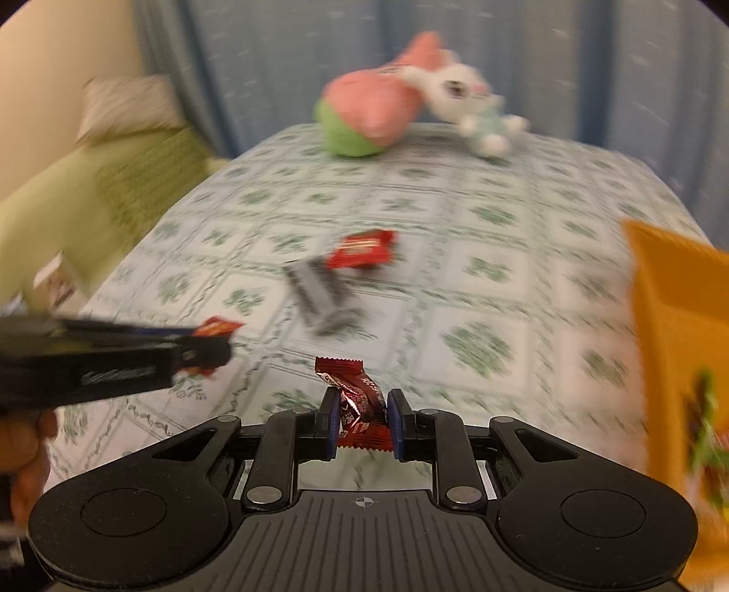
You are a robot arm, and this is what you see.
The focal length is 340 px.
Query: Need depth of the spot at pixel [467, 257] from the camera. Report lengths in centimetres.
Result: 29.5
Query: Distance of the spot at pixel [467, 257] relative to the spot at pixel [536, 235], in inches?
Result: 3.4
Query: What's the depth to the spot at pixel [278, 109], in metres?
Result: 0.959
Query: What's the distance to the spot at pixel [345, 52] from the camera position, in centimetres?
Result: 69.5
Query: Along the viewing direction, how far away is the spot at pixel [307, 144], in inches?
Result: 22.5
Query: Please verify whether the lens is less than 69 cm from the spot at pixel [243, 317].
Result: yep
